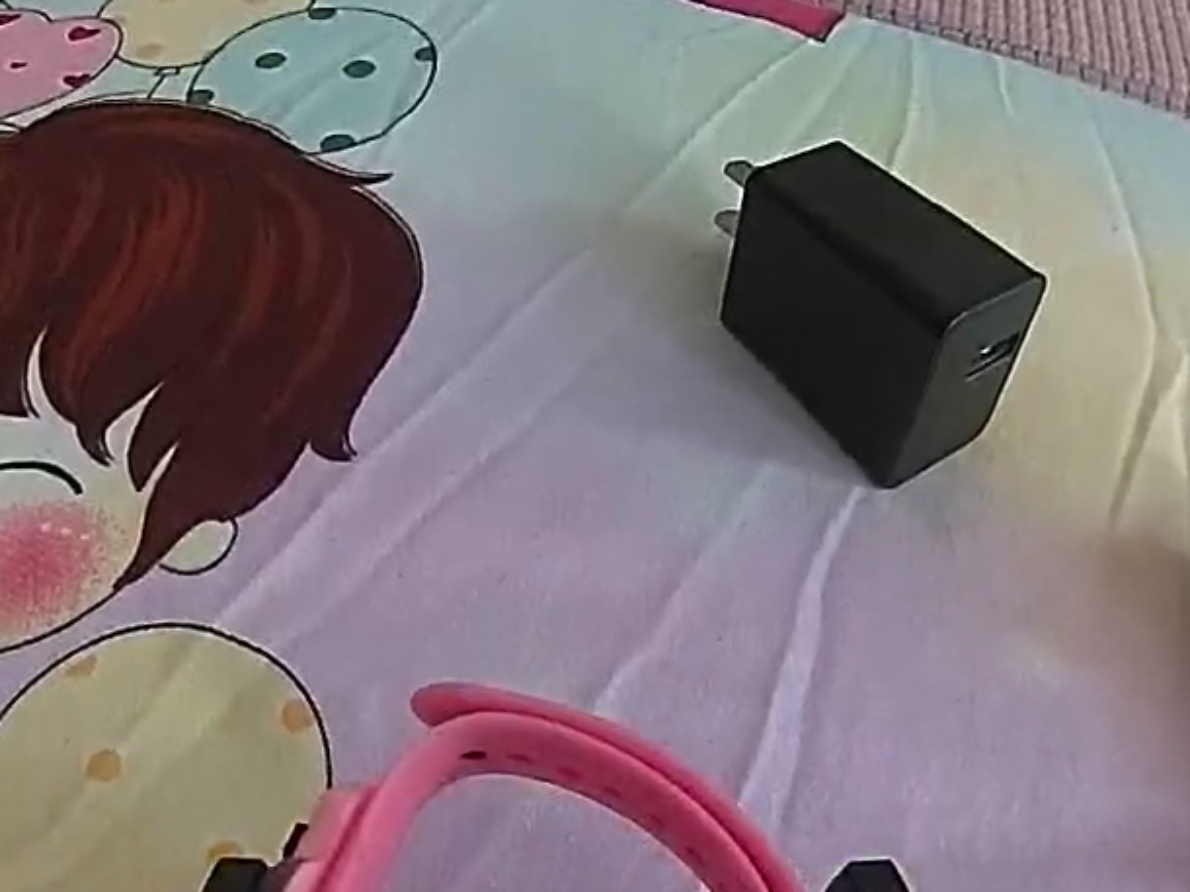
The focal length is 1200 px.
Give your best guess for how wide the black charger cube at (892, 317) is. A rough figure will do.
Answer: 6 cm
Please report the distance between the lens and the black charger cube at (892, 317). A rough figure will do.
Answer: 19 cm
